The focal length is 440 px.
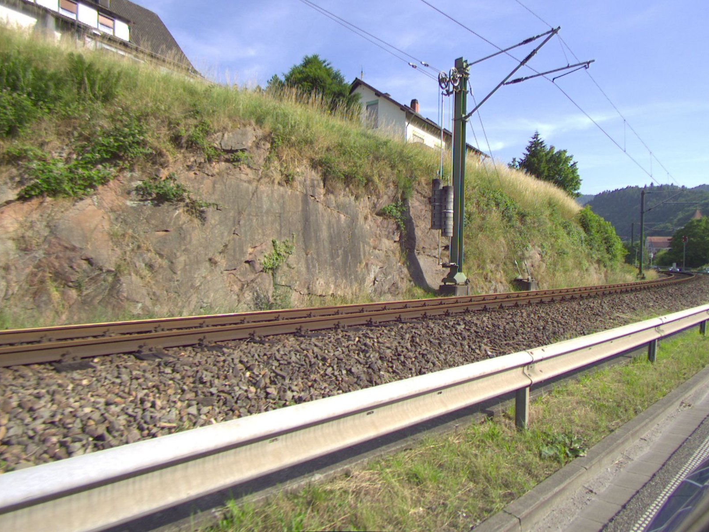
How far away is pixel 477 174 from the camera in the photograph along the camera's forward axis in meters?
20.2

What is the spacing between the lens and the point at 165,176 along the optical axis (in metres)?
8.83

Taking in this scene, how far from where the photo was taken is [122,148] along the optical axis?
837 cm

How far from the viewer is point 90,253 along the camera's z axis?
24.8 ft

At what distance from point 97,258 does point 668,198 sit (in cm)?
4559

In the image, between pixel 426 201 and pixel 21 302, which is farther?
pixel 426 201

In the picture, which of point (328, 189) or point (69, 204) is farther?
point (328, 189)

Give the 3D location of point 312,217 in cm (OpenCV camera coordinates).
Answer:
(-112, -123, 1158)

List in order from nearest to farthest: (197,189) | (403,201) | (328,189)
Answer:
(197,189) < (328,189) < (403,201)

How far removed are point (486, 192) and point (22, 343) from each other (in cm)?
1794

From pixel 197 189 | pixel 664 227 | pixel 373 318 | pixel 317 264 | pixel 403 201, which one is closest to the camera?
pixel 373 318

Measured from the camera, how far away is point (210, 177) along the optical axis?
9.48 m

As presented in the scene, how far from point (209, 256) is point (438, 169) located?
8339 millimetres

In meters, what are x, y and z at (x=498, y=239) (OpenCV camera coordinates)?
(5.89, -1.06, 18.10)

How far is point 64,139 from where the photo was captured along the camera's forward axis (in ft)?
25.5

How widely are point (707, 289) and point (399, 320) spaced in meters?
20.2

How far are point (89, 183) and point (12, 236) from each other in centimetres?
157

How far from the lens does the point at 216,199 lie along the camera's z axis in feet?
31.1

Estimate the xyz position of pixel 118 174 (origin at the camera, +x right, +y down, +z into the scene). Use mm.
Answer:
(-4559, -1706, 8397)

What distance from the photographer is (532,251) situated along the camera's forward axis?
67.2 ft

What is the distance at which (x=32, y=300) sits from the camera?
23.5ft

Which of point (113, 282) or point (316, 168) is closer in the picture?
point (113, 282)

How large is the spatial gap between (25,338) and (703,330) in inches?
473
